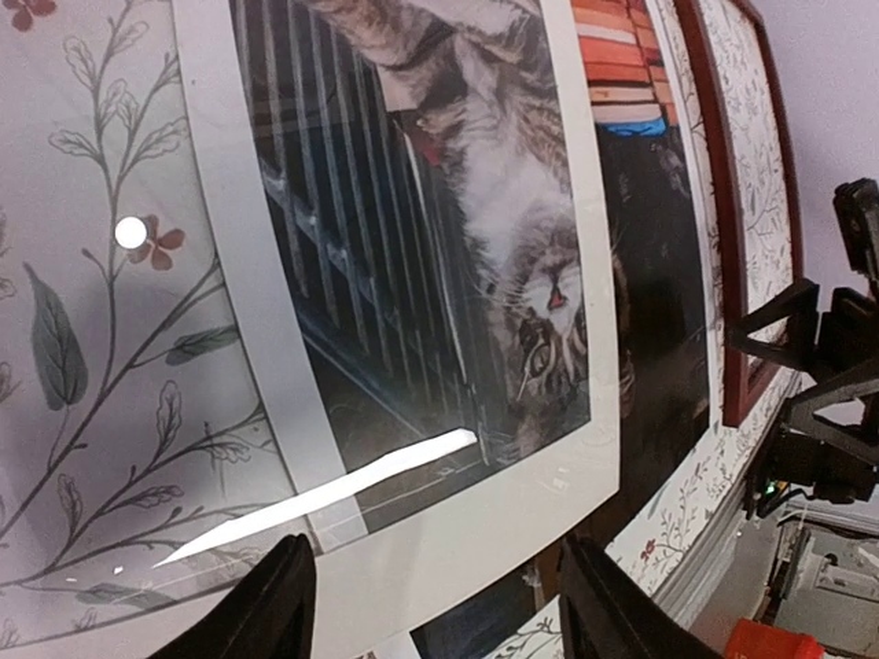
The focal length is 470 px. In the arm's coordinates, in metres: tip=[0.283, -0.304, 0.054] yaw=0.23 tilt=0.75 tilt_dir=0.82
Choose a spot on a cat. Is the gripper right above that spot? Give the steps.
Cat: pixel (471, 62)
Spot straight below the gripper: (338, 490)
Error right in the image ≈ 0.052 m
Error up in the image ≈ 0.143 m
Image right, in the arm's axes = (cos(yaw), sin(yaw)) = (cos(0.23), sin(0.23)) = (0.974, 0.228)
Image up, in the arm's axes = (-sin(yaw), cos(yaw)) = (-0.228, 0.974)
Move = error right × image right + error up × image up = 0.052 × (0.974, 0.228) + 0.143 × (-0.228, 0.974) = (0.018, 0.151) m
New position = tip + move = (0.283, -0.304) + (0.018, 0.151) = (0.301, -0.153) m
Distance to move = √(0.018² + 0.151²) = 0.152 m
Lined up (within 0.02 m)? 0.152 ≥ 0.02, so no
